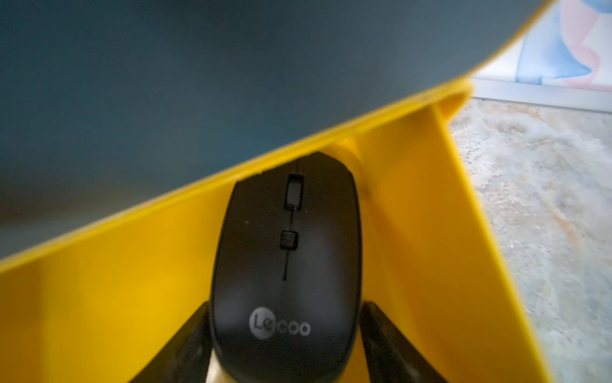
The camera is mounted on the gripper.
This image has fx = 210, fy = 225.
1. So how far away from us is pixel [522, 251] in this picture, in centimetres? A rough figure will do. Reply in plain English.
16 cm.
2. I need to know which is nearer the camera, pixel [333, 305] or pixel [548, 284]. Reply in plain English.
Pixel [333, 305], by the look of it.
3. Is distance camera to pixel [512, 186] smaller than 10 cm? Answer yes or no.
no
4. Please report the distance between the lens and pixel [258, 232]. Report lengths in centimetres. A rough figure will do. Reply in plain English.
9 cm or so.
